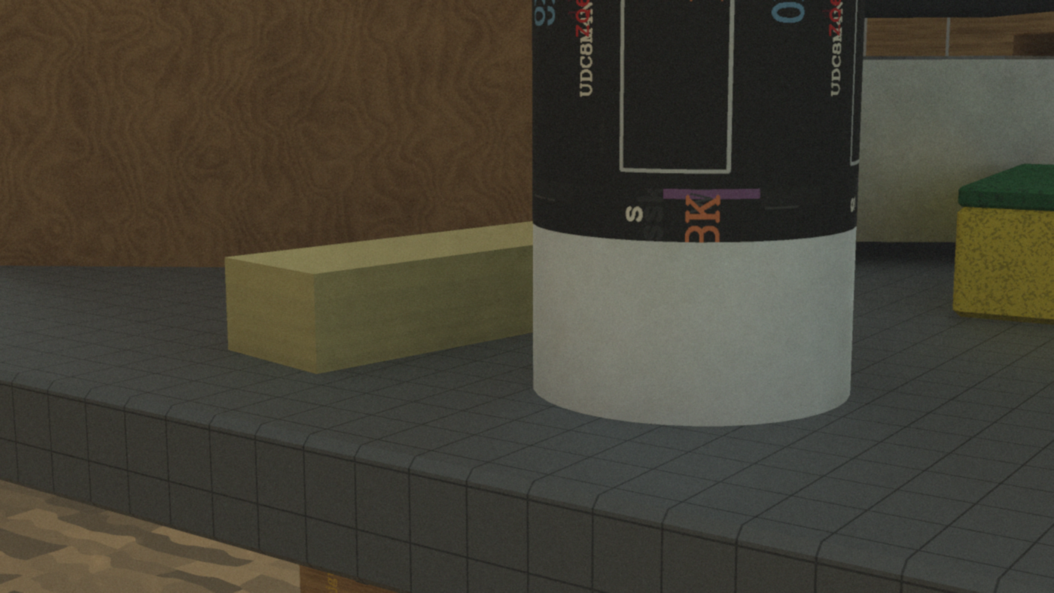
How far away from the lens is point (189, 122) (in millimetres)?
522

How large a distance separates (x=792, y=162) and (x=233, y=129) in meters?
0.28

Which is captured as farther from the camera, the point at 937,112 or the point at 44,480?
the point at 937,112

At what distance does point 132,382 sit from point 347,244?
0.267 feet

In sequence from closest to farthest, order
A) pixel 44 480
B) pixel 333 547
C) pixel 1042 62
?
pixel 333 547 < pixel 44 480 < pixel 1042 62

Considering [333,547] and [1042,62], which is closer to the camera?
[333,547]

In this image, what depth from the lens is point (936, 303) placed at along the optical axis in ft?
1.47

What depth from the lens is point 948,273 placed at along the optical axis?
51.0cm

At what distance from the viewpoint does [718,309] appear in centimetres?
29.8

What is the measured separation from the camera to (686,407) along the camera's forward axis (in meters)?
0.30

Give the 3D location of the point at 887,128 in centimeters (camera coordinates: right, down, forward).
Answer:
(13.4, -6.3, 52.1)

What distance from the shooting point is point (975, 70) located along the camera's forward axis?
20.31 inches

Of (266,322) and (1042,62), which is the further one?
(1042,62)

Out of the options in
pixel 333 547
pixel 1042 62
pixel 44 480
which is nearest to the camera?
pixel 333 547

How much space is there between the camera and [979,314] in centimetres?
42.2

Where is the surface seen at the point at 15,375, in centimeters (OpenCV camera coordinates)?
(-13.0, 2.0, 35.5)

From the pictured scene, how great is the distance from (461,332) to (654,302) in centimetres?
9.7

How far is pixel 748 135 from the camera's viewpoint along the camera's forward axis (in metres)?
0.29

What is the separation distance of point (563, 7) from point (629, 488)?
10.8 cm

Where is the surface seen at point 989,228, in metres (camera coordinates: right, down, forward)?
(0.137, -0.020, 0.416)

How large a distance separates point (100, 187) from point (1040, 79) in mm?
352

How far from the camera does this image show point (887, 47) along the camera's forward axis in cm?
114.7

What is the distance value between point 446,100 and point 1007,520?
1.035 ft
